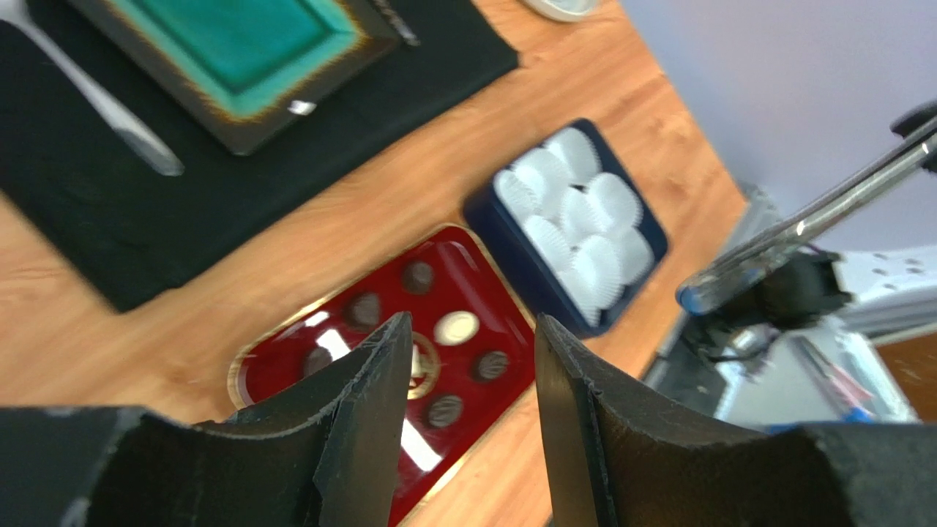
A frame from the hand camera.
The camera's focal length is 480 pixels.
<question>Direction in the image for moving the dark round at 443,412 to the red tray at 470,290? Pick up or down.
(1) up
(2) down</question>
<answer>(1) up</answer>
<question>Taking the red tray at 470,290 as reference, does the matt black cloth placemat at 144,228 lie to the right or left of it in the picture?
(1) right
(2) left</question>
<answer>(2) left</answer>
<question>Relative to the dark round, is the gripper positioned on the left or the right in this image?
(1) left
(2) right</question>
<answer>(2) right</answer>
